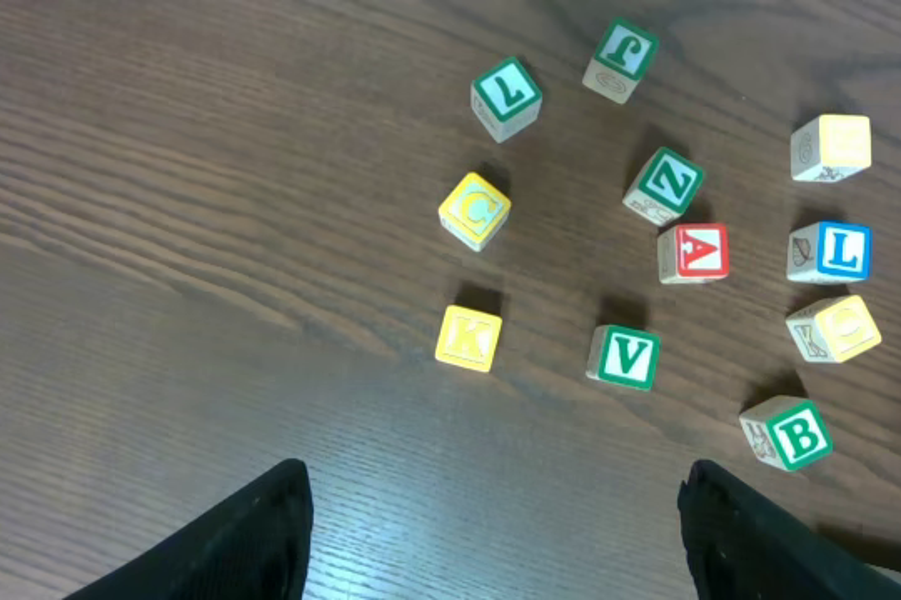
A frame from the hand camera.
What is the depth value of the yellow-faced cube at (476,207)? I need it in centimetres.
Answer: 29.5 centimetres
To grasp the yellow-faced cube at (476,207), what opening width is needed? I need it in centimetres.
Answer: 3.2 centimetres
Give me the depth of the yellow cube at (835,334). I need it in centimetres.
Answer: 29.7 centimetres
